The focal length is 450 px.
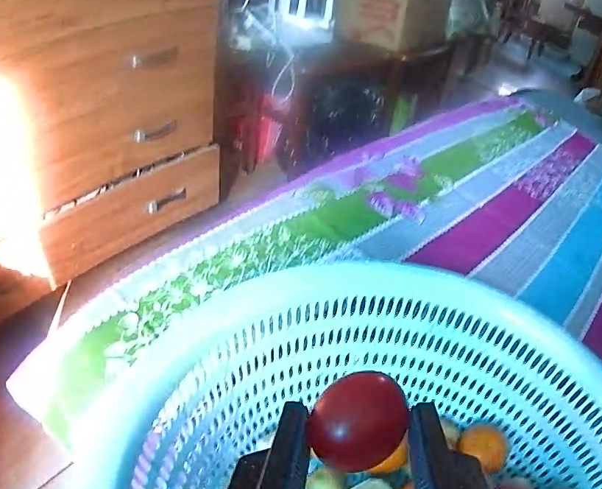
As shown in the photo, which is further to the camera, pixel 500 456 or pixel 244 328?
pixel 500 456

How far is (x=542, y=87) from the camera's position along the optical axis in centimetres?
312.0

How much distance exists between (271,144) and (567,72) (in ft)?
12.511

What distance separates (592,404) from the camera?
0.259 metres

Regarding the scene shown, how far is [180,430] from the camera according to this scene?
0.744 ft

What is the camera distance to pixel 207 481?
0.830 feet

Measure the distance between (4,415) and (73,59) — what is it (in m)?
0.719

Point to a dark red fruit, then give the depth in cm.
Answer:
(358, 430), 10.6 cm

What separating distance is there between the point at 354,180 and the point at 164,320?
1.001ft

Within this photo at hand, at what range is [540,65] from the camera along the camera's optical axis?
12.130ft

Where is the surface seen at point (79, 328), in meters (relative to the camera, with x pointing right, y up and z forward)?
(-0.193, -0.066, 0.354)

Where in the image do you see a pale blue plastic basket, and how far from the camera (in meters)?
(242,314), 0.253 meters

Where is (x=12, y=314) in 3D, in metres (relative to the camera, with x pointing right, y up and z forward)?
(-0.668, -0.132, 0.877)

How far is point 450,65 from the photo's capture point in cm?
183.3

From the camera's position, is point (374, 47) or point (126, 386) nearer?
point (126, 386)

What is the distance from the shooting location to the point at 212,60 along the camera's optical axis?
997 mm

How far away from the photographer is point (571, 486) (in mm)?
253

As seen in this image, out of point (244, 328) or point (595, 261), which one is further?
point (595, 261)

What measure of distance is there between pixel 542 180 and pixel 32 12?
935 millimetres
